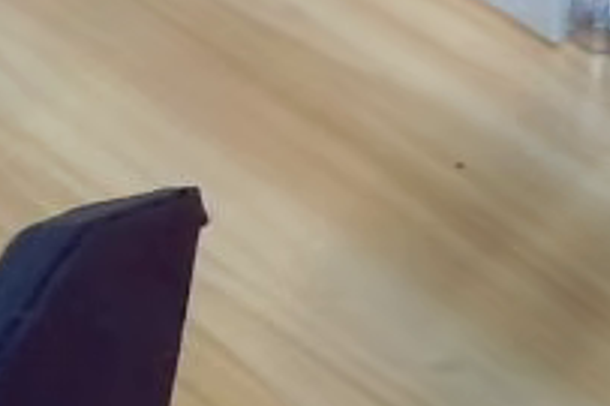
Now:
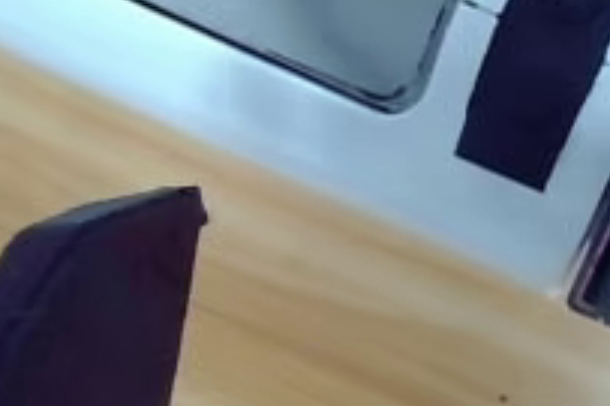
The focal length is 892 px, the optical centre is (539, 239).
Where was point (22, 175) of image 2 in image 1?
out of view
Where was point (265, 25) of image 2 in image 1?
out of view
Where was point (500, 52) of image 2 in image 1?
out of view
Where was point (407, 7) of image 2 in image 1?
out of view
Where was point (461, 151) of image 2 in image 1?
out of view
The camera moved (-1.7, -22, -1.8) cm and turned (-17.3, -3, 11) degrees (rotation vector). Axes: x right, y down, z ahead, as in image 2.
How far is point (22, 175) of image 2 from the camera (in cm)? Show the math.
In image 1: out of view, so can't triangulate
Depth by eye ≈ 41.0 cm
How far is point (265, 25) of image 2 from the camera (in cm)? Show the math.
In image 1: out of view, so can't triangulate
Depth by eye ≈ 17.5 cm
